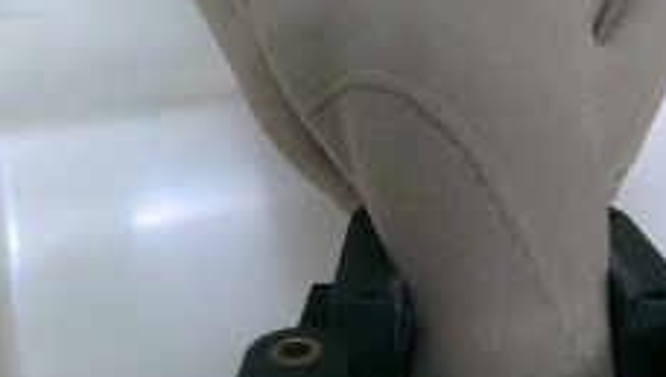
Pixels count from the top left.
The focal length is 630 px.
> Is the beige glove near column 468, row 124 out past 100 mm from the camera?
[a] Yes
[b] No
[b] No
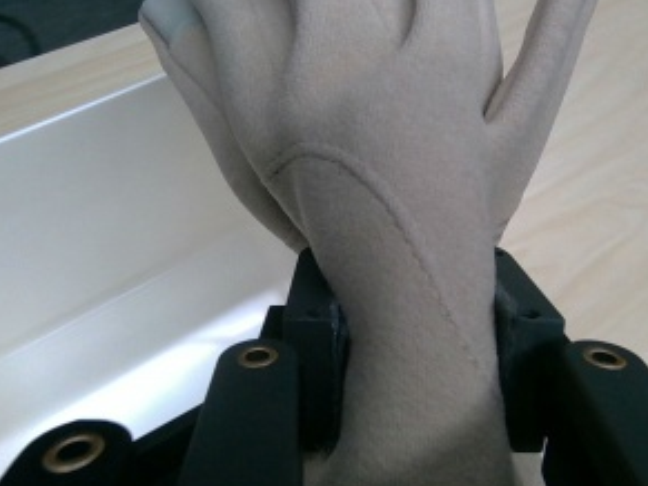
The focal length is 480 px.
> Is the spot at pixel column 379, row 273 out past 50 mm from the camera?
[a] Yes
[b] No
[a] Yes
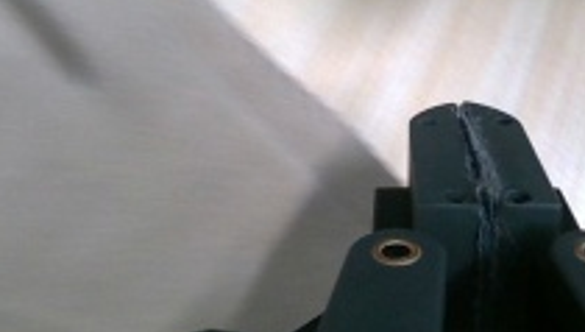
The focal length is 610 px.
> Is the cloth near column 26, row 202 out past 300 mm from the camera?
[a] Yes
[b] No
[b] No
